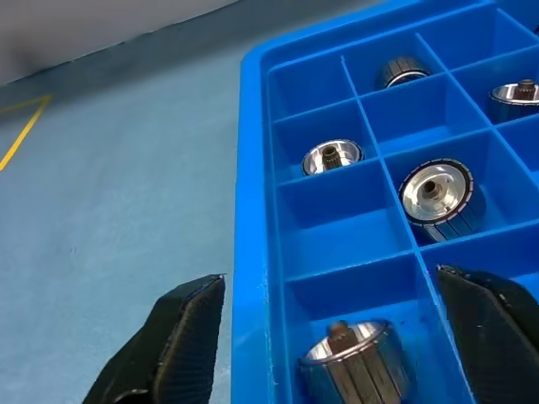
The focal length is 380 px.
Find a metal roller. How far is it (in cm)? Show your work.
Location: (354, 375)
Endpoints: (308, 389), (402, 353)
Span in pixels = √((402 − 308)² + (389 − 353)²) = 101 px
Real span ≈ 3.6 cm
Distance from the camera = focal length × real span / span in pixels = 380 × 3.6 / 101 = 13.5 cm
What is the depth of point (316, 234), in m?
0.205
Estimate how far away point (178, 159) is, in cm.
31.2
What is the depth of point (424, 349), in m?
0.151
